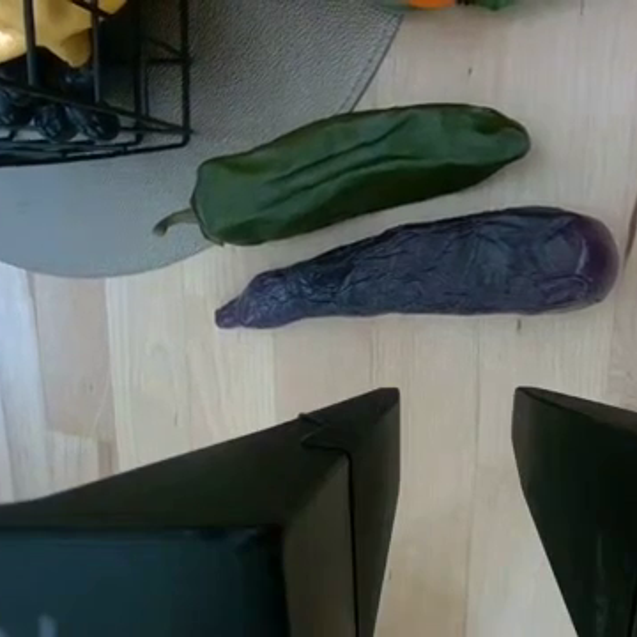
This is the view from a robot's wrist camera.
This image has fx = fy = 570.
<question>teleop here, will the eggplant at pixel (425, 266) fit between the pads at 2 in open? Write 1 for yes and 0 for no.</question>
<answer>1</answer>
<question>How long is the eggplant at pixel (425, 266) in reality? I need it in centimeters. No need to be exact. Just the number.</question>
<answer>13</answer>
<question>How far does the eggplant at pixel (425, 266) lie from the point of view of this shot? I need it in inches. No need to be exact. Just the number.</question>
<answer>7</answer>
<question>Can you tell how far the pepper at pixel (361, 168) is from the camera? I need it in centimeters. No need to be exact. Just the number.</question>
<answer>19</answer>
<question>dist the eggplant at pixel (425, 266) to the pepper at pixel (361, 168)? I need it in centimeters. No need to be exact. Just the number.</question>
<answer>4</answer>
